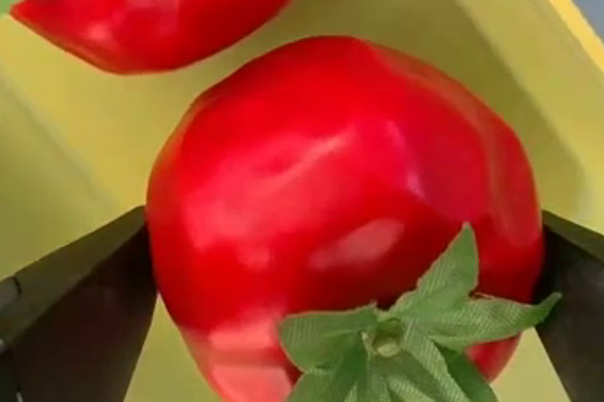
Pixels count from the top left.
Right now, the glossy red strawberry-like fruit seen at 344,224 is 0.04 meters from the gripper tips.
